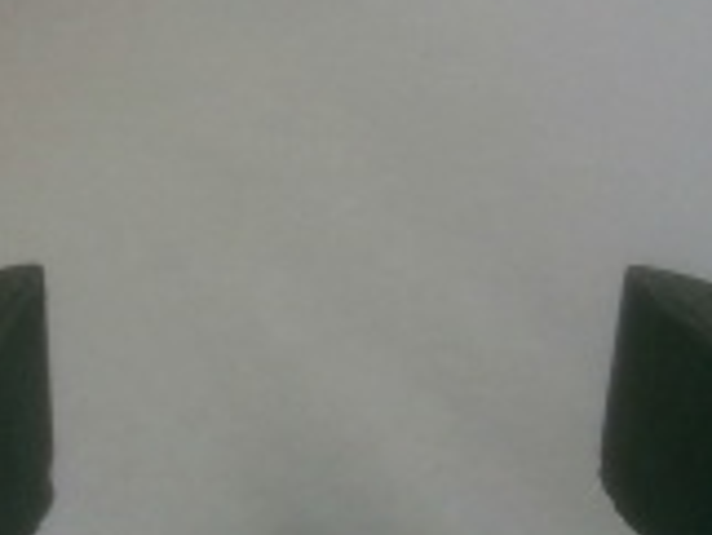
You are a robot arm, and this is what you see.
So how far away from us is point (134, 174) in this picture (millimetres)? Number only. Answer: 203
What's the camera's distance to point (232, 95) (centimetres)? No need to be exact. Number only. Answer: 22
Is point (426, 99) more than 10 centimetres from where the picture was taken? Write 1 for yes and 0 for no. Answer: 1
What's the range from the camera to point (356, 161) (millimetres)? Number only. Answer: 208
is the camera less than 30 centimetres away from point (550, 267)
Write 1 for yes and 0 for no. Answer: 1
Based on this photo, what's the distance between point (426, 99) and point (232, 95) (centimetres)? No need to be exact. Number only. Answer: 4
